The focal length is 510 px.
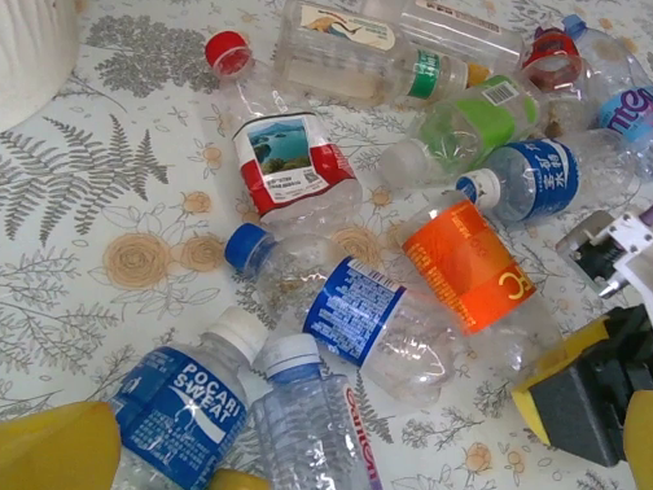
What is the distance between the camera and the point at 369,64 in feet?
1.322

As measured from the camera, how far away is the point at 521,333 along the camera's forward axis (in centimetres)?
34.9

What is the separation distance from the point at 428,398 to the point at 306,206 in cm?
14.2

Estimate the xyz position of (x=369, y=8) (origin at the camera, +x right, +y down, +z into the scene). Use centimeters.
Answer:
(3.8, -20.8, 43.6)

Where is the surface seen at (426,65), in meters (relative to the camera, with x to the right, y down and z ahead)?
(0.084, -0.150, 0.414)

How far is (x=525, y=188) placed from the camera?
1.217 ft

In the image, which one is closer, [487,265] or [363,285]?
[363,285]

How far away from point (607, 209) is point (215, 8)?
403mm

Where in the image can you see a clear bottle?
[321,445]

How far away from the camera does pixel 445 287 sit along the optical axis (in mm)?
325

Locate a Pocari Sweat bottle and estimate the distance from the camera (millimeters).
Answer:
[179, 418], 234 millimeters

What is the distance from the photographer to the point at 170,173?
36.6cm

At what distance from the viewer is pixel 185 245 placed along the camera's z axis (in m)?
0.343

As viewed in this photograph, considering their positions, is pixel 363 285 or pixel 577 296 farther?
pixel 577 296

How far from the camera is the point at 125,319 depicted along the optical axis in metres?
0.312

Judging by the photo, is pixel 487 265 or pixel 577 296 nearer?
pixel 487 265

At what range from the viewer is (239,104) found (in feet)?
1.269

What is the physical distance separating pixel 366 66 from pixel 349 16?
0.042 m

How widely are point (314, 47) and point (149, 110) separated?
134mm
